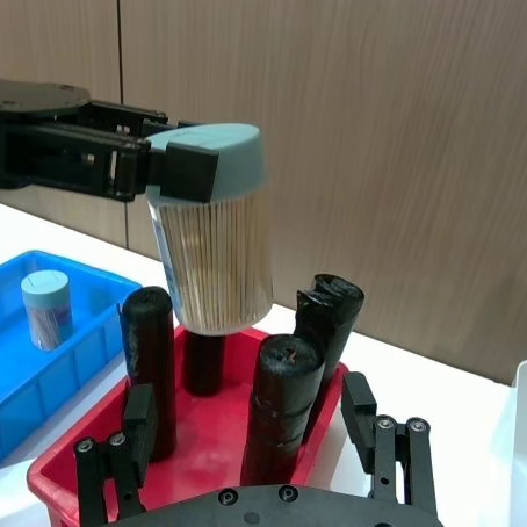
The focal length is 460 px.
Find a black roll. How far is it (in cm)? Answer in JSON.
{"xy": [145, 317], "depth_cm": 34.1}
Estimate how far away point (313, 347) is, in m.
0.320
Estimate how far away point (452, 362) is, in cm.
56.9
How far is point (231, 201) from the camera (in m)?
0.171
